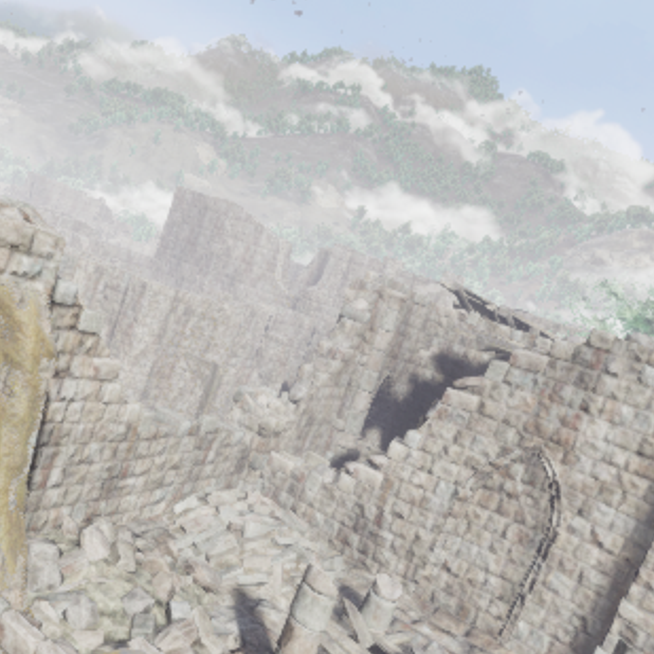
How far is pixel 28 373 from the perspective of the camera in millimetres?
8645

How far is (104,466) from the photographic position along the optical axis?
12.6m

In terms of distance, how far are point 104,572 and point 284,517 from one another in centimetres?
564

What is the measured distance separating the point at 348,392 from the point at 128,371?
942cm

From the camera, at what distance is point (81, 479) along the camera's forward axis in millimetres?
12100

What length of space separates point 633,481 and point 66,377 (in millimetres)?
11230

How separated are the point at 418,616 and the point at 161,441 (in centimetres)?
665

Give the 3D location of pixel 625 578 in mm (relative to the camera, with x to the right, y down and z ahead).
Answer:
(5722, 4975, 14335)

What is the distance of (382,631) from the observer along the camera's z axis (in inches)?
516

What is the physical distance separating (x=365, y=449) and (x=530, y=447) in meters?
10.4

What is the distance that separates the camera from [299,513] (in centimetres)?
1734

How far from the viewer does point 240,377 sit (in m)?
32.6

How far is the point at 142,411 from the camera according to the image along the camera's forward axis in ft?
43.3

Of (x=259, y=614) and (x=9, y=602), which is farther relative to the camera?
(x=259, y=614)

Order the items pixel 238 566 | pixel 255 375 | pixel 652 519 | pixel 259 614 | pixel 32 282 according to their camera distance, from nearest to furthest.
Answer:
pixel 32 282, pixel 259 614, pixel 238 566, pixel 652 519, pixel 255 375

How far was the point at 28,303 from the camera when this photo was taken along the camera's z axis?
29.5 ft

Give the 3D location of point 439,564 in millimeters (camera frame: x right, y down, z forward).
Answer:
(2403, 5363, 15790)

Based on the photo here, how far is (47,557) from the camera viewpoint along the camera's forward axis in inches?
407

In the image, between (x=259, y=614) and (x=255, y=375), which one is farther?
(x=255, y=375)

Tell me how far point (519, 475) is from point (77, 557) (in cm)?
962

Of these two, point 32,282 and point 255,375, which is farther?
point 255,375

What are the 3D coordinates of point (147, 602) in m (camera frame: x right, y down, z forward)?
(-2.85, 4.32, 10.27)

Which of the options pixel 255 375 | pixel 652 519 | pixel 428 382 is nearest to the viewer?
pixel 652 519
